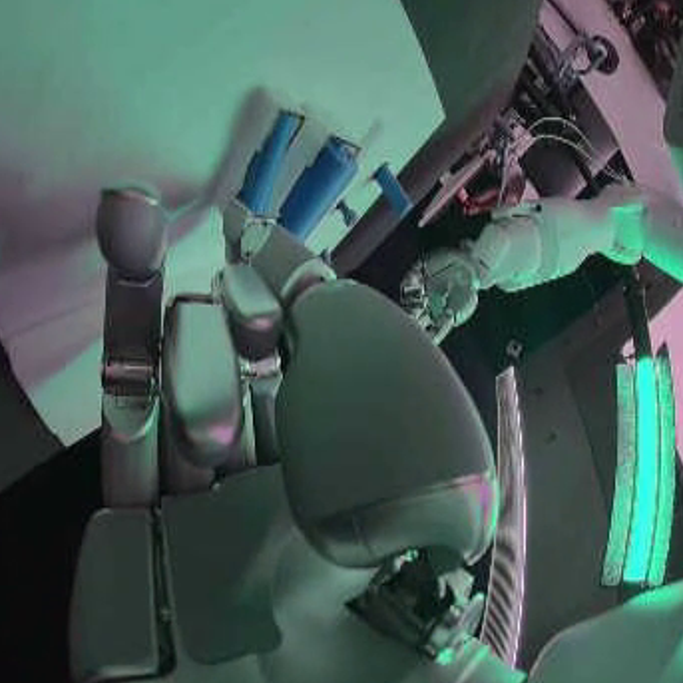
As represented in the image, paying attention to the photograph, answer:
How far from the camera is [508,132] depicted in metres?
0.939

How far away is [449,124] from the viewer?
322 mm

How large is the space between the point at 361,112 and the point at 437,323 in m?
0.319

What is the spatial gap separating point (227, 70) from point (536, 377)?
2956mm

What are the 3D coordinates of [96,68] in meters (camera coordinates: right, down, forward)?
(-0.065, -0.060, 0.037)

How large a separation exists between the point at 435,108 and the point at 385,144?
0.278 feet

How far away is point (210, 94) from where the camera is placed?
7.5cm

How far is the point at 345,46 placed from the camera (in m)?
0.100

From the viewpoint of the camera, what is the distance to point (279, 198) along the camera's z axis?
0.144 m

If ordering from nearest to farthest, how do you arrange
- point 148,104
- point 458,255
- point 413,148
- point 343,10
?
point 148,104 → point 343,10 → point 413,148 → point 458,255

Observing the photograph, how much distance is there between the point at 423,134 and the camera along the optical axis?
276mm

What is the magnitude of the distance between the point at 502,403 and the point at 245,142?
2.925 meters

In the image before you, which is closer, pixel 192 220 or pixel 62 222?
pixel 62 222

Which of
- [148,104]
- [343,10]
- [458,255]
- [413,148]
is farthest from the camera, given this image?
[458,255]

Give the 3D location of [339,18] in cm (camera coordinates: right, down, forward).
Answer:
(0.4, -11.3, 8.4)

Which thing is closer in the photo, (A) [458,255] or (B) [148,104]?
(B) [148,104]

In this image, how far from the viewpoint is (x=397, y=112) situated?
0.189 meters

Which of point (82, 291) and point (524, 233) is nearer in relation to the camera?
point (82, 291)

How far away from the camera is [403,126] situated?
219 millimetres

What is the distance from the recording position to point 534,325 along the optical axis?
2.461m

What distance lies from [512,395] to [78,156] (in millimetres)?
3012

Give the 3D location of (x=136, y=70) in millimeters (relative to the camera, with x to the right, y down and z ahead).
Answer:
(-59, -65, 47)

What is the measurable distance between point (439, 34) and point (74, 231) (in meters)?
0.242
